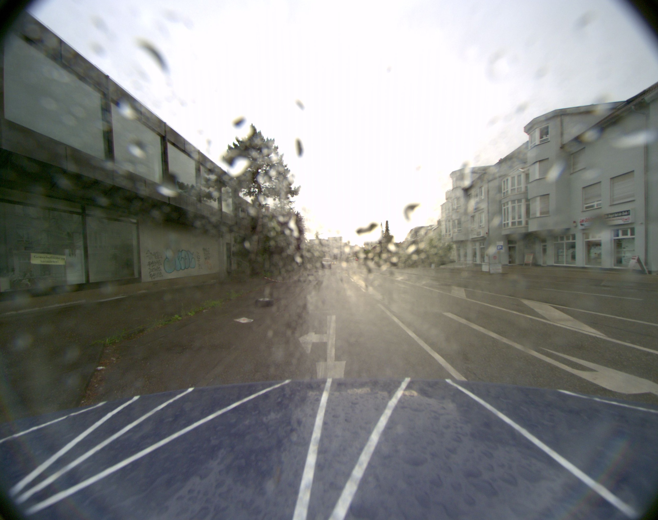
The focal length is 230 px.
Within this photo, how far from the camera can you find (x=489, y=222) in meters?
23.9

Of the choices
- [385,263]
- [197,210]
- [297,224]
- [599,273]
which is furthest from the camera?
[385,263]

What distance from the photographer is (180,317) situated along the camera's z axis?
6.28 metres

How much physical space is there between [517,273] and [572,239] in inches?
343

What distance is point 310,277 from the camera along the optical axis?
21689 millimetres

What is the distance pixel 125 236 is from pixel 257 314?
9.15 m

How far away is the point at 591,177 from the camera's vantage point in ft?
52.0

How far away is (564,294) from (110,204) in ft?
55.1

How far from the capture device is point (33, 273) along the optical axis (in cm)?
720

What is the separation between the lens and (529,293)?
31.3 ft

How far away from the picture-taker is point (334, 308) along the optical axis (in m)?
8.00

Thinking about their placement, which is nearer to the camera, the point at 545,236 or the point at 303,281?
the point at 303,281

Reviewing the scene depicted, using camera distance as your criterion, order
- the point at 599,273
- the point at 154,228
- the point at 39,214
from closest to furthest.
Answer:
the point at 39,214
the point at 154,228
the point at 599,273

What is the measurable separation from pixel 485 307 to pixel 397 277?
11931mm

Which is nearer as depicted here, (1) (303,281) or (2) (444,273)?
(1) (303,281)

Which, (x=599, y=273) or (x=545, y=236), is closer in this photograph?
(x=599, y=273)

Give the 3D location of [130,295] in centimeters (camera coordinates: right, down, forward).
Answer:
(-819, 137, 948)

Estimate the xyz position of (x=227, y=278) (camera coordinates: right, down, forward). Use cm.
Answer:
(-792, 124, 1787)

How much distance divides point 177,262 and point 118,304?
15.4ft

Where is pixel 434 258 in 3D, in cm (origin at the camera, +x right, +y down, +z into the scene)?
(1772, -69, 3943)

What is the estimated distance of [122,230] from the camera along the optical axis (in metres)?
11.1

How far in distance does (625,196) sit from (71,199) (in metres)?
26.1

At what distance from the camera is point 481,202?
2536 centimetres
